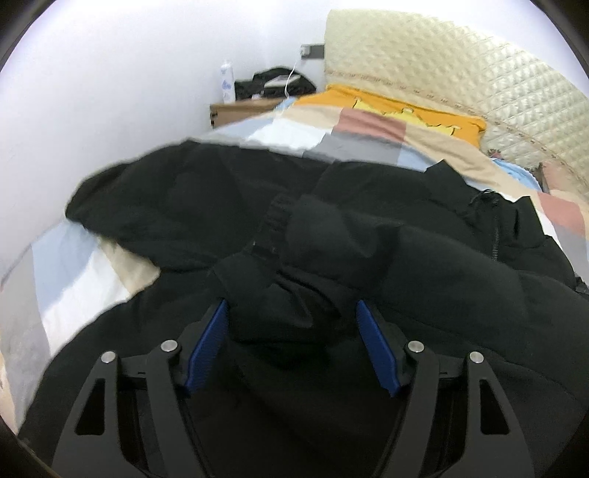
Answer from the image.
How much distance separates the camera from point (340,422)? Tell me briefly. The z-distance from the camera to point (340,422) is 9.3 centimetres.
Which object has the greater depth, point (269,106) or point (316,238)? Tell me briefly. Measured from the camera, the farther of point (269,106) and point (316,238) is point (269,106).
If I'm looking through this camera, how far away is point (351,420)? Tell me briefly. From the lens, point (351,420) is about 9.3 centimetres away.
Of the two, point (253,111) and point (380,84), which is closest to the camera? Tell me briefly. Out of point (253,111) and point (380,84), closest to the camera is point (380,84).
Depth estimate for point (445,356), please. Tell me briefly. In this image, the depth of point (445,356) is roughly 6.5 centimetres.
